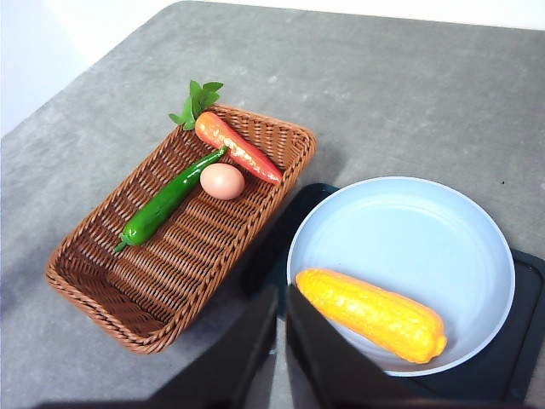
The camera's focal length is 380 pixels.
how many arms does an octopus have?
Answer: An octopus has eight arms.
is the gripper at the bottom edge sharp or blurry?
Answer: Blurry, out of focus
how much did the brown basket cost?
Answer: Can't tell the basket's price from a photo.
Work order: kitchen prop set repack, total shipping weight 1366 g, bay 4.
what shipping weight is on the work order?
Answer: The work order lists a shipping weight of 1366 g.
How much distance separates the camera from point <421, 123> in inches? Tell me briefly.
Answer: Maybe 19.8 inches.
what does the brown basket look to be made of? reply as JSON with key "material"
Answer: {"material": "woven wicker or rattan-style strands"}
what is distance of the carrot seen at <237, 147> to the camera
(in inches) Tell me briefly.
Answer: 18.9 inches.
